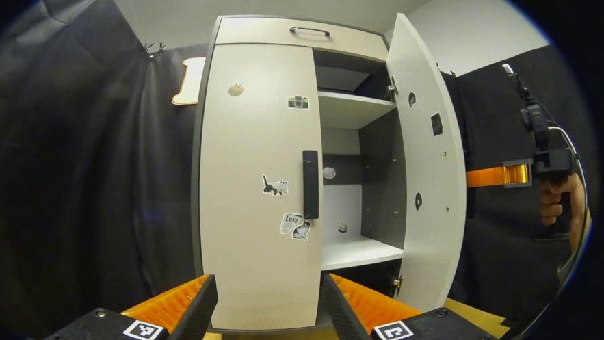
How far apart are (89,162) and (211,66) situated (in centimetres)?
49.5

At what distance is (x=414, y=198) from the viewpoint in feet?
1.58

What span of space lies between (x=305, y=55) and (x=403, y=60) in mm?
257

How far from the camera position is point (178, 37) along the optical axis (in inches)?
31.74

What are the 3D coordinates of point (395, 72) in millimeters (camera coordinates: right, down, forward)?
(267, -304, 509)

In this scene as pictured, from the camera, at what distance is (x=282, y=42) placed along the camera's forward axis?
0.47m

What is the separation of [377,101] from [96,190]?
896 millimetres

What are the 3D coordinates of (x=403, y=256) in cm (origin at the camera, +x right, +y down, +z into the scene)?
(27.6, 25.0, 49.4)

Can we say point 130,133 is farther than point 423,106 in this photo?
Yes

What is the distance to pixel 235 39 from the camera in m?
0.45

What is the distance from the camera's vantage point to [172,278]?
0.71 m

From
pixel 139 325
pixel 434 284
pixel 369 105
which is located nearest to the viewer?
pixel 139 325

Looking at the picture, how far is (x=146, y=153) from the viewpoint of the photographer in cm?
71.9

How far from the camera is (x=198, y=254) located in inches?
14.67

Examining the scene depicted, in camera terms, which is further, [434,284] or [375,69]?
[375,69]

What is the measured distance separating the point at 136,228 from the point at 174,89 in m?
0.70

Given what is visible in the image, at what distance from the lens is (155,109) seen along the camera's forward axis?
74.3 centimetres

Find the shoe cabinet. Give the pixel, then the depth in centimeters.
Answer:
(271, 172), 42.1 centimeters
